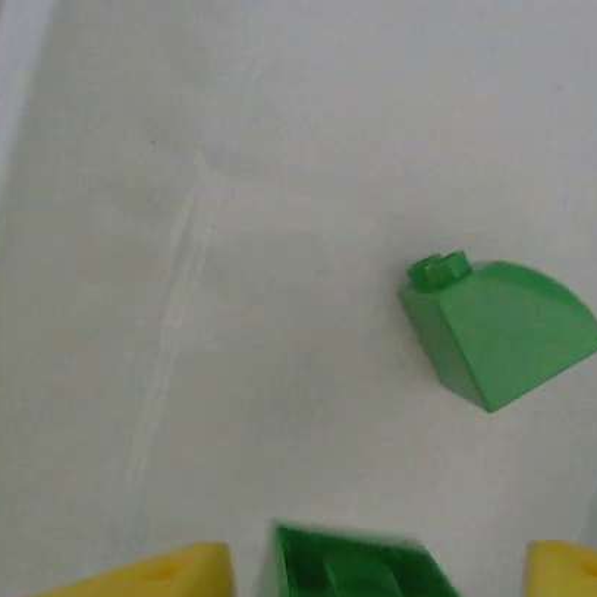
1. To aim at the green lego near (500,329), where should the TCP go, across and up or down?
1.0 in right and 0.9 in up.
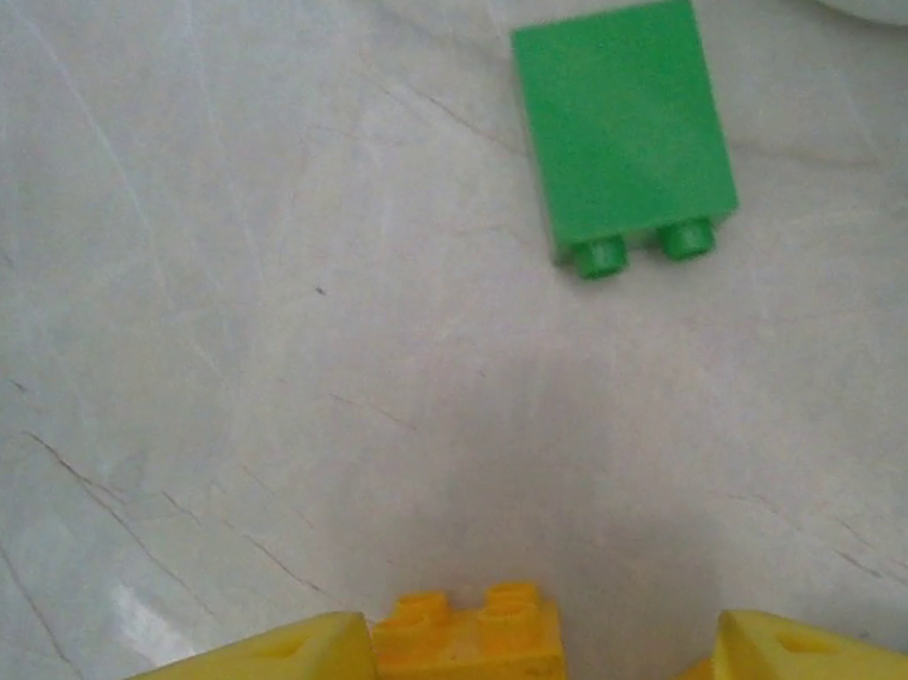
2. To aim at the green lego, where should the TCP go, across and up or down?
0.6 in right and 2.4 in up.
